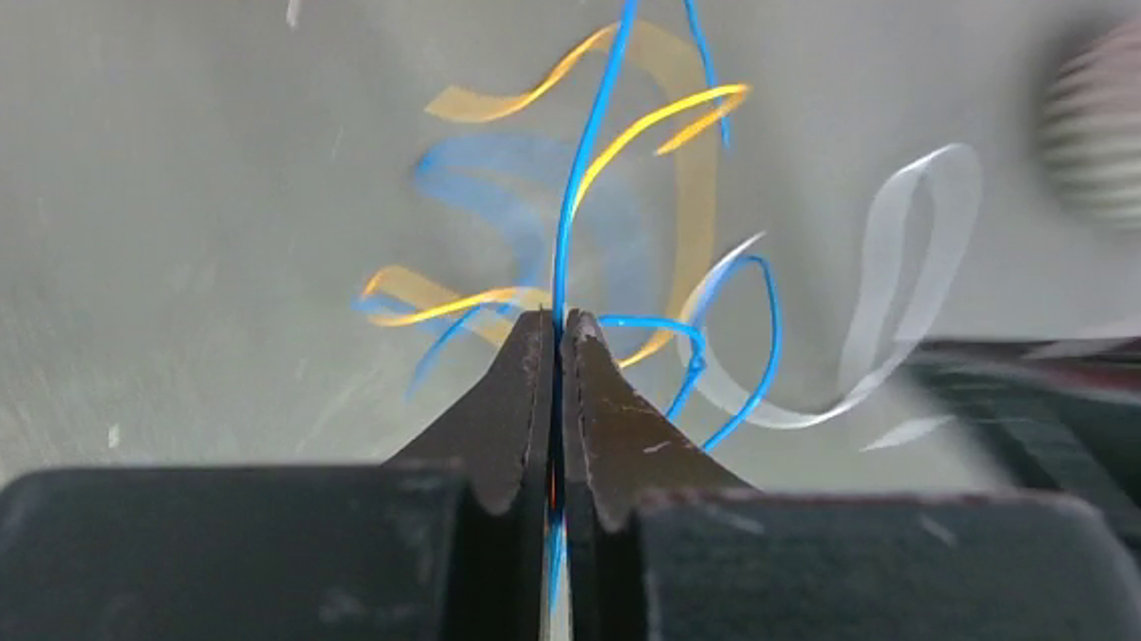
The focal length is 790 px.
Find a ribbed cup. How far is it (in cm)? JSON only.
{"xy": [1119, 119], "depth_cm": 33.8}
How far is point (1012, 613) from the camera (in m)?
0.03
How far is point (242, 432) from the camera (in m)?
0.28
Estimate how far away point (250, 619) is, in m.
0.03
